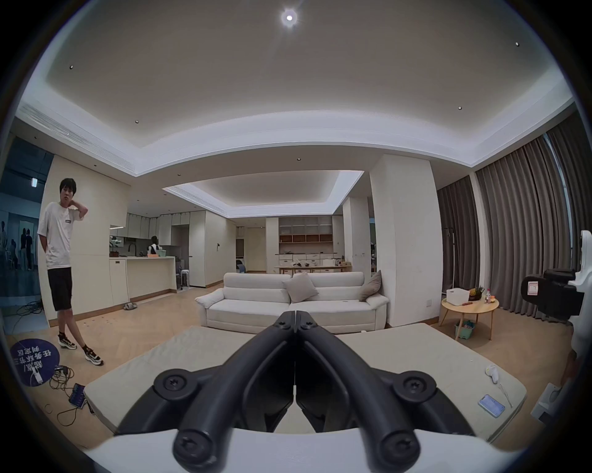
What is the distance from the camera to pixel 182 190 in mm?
3470

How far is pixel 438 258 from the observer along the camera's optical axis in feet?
6.051

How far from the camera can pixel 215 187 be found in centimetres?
389.7

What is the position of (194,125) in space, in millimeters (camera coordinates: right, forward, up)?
(-1316, 1707, 1440)

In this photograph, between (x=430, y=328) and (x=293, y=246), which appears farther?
(x=293, y=246)

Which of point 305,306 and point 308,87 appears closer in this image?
point 308,87

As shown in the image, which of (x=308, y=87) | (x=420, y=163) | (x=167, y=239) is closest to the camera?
(x=308, y=87)

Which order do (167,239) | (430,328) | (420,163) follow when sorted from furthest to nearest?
1. (167,239)
2. (420,163)
3. (430,328)

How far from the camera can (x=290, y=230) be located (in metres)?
5.522

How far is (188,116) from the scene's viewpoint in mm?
1514

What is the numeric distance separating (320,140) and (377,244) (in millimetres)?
1668

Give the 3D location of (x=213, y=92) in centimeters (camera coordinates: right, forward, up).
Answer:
(-86.1, 126.8, 150.5)

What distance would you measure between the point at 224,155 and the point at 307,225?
3.759 m

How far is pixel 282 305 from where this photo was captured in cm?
243.4

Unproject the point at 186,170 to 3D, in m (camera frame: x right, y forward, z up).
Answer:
(-1.717, 2.266, 1.047)

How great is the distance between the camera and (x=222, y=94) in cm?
132.4

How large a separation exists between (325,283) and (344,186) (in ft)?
7.463

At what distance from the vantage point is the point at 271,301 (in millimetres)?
2594

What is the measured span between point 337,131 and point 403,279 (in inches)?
80.02

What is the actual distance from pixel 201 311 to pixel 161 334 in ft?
2.305

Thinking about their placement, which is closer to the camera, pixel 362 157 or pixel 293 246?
pixel 362 157

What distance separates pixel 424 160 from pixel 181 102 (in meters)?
3.230

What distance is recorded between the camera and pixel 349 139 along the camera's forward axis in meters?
1.908
